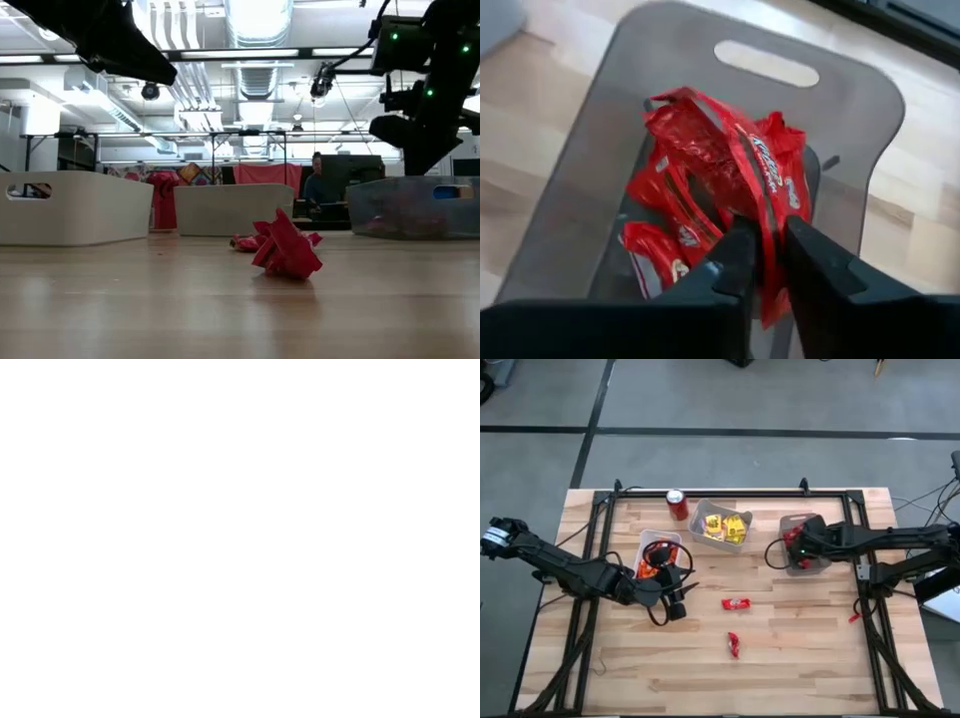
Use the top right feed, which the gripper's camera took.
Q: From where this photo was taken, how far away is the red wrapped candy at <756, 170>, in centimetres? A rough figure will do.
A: 10 centimetres
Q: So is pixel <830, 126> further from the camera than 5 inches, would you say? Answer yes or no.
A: yes
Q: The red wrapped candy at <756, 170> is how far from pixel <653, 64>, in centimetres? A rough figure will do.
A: 10 centimetres
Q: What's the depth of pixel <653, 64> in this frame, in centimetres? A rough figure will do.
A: 17 centimetres
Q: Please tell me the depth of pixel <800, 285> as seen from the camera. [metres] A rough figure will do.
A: 0.09 metres
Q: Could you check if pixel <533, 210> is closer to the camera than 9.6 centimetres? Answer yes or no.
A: no
